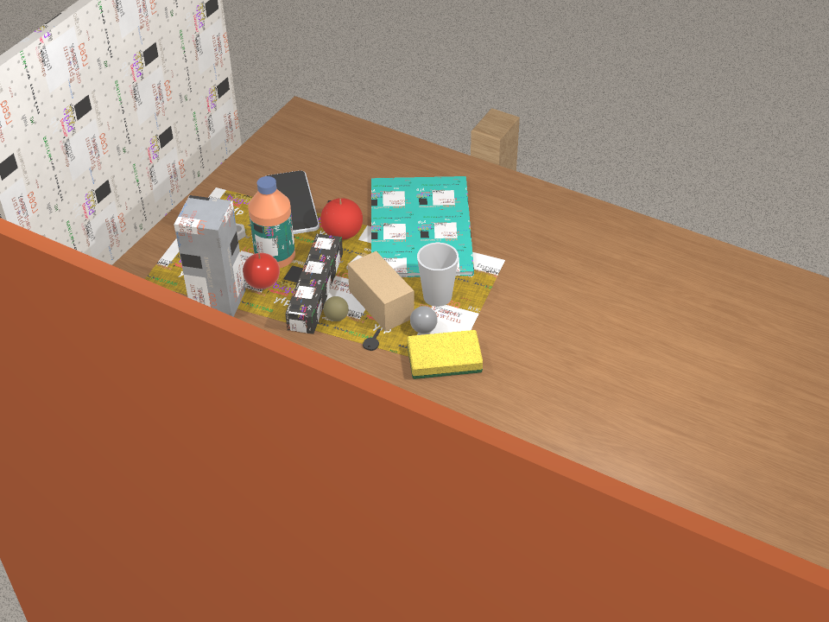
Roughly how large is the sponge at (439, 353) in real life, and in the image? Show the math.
Actual span ≈ 10.9 cm
Edges: (409, 357), (480, 350)
Span in the image = √((480 − 409)² + (357 − 350)²) = 71 px
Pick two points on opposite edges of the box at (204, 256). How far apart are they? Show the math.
Actual span ≈ 9.3 cm
Edges: (181, 260), (239, 252)
Span in the image = √((239 − 181)² + (260 − 252)²) = 59 px
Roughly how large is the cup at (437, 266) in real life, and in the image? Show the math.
Actual span ≈ 10.0 cm
Edges: (437, 243), (437, 306)
Span in the image = 306 − 243 = 63 px
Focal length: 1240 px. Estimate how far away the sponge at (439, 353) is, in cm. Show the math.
Depth = focal length × actual span ÷ span in the image = 1240 × 10.9 ÷ 71 = 190.4 cm
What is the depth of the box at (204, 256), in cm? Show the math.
Depth = focal length × actual span ÷ span in the image = 1240 × 9.3 ÷ 59 = 195.5 cm
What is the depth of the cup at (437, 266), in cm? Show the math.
Depth = focal length × actual span ÷ span in the image = 1240 × 10.0 ÷ 63 = 196.8 cm
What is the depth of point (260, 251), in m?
2.035
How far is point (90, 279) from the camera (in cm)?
136.2
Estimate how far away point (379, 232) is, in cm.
210.0
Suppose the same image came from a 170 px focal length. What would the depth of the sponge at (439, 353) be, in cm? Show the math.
Depth = focal length × actual span ÷ span in the image = 170 × 10.9 ÷ 71 = 26.1 cm
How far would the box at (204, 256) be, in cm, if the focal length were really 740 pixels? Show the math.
Depth = focal length × actual span ÷ span in the image = 740 × 9.3 ÷ 59 = 116.6 cm
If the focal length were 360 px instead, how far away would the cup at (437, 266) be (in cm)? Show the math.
Depth = focal length × actual span ÷ span in the image = 360 × 10.0 ÷ 63 = 57.1 cm
